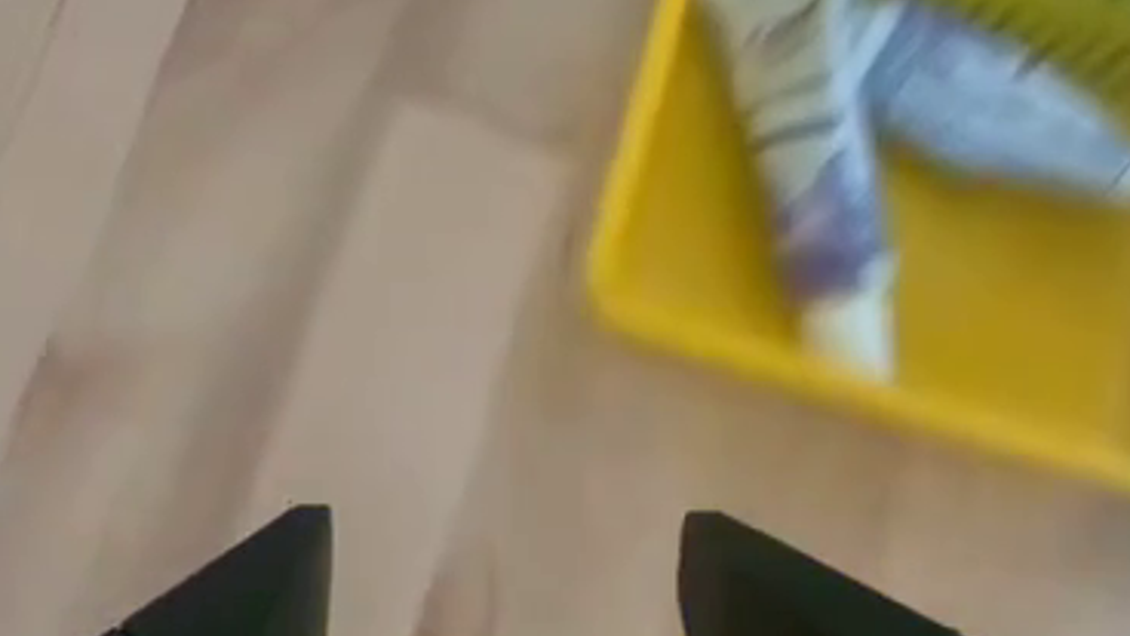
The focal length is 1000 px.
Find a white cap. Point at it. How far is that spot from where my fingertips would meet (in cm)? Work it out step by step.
Where the fingertips would meet: at (526, 548), depth ≈ 10.9 cm
White cap: at (845, 321), depth ≈ 20.5 cm
Forward = object depth - fingertip depth = 20.5 - 10.9 = 9.6 cm
Right of the fingertips ≈ 7.6 cm
Down from the fingertips ≈ -3.0 cm
Straight-line distance = sqrt(forward^2 + right^2 + down^2) = sqrt(9.6^2 + 7.6^2 + (-3.0)^2) = 12.6 cm
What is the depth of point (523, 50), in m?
0.228
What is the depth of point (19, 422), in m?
0.205
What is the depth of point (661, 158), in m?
0.224
